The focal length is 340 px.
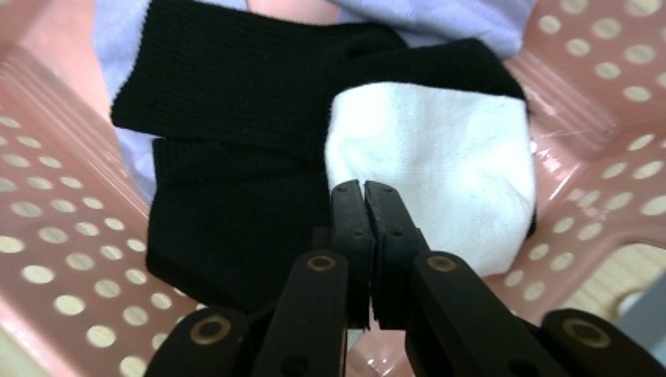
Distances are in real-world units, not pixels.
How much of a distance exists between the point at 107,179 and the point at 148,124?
0.046 metres

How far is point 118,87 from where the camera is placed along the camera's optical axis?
0.171 m

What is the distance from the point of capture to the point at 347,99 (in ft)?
0.409

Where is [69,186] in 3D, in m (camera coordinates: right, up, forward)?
(-0.123, 0.001, 0.158)

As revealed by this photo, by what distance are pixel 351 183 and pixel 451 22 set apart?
3.37 inches

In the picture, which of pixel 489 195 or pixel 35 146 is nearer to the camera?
pixel 489 195

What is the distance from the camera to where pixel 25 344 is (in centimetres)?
9.8

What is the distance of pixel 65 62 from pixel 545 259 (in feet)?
0.832

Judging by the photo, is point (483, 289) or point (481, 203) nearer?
point (483, 289)

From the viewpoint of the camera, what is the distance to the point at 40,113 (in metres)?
0.181

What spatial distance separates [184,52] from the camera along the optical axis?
16.2 cm

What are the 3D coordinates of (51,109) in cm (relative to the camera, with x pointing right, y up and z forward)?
(-15.2, 4.3, 18.3)

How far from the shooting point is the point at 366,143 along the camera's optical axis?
0.392ft

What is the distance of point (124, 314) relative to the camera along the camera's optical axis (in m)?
0.124

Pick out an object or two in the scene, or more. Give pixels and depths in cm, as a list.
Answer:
- white sock (439, 172): 13.0 cm

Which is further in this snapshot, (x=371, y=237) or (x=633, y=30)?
(x=633, y=30)

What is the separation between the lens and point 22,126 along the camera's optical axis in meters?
0.169

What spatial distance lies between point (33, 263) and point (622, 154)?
0.746 ft
